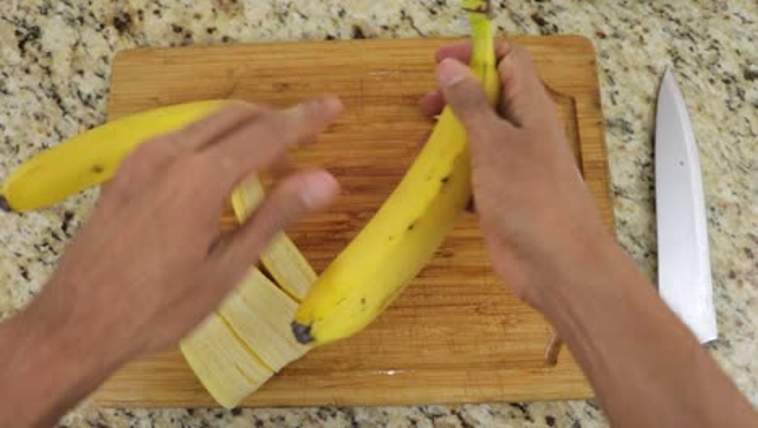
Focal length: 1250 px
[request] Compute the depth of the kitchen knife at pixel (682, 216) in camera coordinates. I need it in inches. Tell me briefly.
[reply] 35.5 inches.
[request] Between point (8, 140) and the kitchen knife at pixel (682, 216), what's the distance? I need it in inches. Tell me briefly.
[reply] Roughly 20.1 inches in a straight line.
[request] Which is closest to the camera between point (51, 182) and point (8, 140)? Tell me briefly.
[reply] Point (51, 182), it seems.
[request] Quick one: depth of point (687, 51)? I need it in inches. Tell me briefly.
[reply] 39.2 inches or so.
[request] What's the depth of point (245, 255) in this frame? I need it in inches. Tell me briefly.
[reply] Looks like 28.6 inches.
